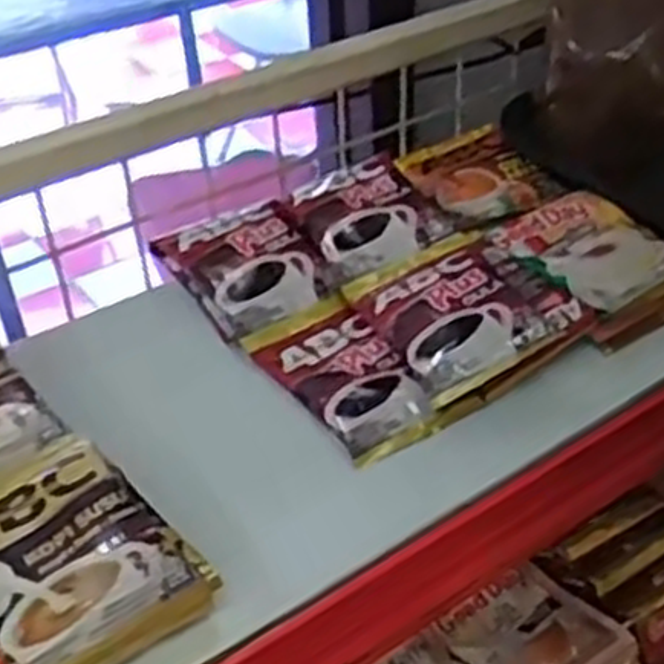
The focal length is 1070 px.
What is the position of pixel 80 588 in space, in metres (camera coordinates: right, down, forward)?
(-0.094, 0.097, 0.416)

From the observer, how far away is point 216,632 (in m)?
0.442

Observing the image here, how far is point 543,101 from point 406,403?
0.935 feet

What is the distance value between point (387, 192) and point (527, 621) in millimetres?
295

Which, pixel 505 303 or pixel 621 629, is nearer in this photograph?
pixel 505 303

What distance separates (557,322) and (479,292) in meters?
0.043

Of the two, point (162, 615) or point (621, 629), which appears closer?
point (162, 615)

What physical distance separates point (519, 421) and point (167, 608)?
20.4 cm

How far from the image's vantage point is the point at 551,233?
62.2 cm

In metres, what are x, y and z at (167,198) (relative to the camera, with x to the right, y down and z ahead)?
(-0.319, -0.264, 2.177)

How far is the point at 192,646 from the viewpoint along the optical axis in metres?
0.436

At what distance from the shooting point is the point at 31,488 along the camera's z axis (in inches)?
18.24

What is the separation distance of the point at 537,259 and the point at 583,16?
0.185 metres

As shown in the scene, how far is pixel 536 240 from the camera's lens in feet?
2.012

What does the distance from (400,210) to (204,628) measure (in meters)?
0.265

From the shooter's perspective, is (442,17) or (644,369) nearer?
(644,369)

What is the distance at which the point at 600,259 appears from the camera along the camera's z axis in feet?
1.868

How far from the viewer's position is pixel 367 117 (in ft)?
2.492

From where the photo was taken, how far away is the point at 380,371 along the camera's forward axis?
21.18 inches

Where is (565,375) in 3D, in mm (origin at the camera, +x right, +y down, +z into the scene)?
(122, 23, 547)

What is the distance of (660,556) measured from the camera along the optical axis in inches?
27.47

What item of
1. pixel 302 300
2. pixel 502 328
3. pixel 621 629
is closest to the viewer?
pixel 502 328

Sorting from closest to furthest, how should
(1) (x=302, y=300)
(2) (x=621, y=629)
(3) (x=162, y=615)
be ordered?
(3) (x=162, y=615) → (1) (x=302, y=300) → (2) (x=621, y=629)
